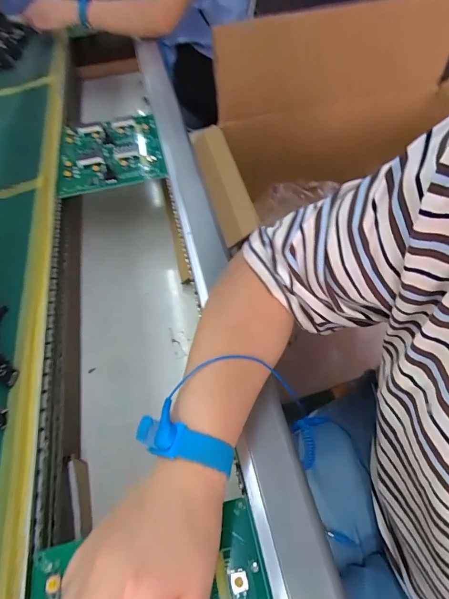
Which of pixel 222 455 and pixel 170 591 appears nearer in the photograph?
pixel 170 591

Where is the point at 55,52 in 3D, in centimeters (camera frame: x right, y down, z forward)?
(-41.4, -60.3, 90.2)

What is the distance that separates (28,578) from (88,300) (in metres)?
0.33

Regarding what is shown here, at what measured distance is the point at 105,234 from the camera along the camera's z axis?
2.043ft

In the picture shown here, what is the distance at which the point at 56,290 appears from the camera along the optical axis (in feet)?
1.48

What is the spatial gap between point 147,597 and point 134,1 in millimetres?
1009

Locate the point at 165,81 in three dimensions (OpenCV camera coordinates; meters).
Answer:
(-0.132, -0.485, 0.822)

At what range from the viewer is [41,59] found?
0.89 meters

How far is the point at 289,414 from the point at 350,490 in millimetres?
665

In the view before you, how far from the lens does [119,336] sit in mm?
508

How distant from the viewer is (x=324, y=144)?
753mm

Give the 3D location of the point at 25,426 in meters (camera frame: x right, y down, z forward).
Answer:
(-0.180, 0.115, 0.334)

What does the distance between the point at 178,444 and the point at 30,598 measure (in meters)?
0.17

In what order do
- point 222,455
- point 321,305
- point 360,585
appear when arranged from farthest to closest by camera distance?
1. point 360,585
2. point 321,305
3. point 222,455

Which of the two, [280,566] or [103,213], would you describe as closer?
[280,566]

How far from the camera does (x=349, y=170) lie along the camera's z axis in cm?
81.1

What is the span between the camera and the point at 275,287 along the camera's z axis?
322 mm

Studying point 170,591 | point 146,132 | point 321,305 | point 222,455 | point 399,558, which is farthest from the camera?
point 146,132

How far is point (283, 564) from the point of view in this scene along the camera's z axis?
266 mm

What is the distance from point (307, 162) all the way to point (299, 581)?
72.2cm

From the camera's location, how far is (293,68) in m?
0.62

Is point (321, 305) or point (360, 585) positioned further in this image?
point (360, 585)

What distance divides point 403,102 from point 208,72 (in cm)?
60.9
